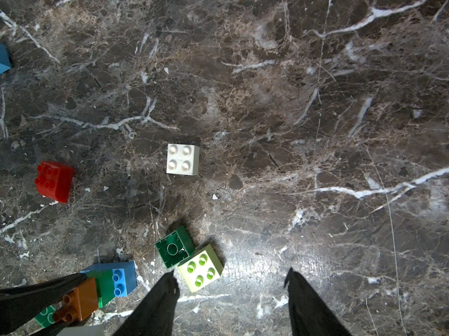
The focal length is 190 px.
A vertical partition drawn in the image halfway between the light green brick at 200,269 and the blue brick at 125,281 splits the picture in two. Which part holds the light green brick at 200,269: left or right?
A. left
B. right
B.
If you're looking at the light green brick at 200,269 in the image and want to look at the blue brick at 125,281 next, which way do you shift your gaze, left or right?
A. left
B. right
A.
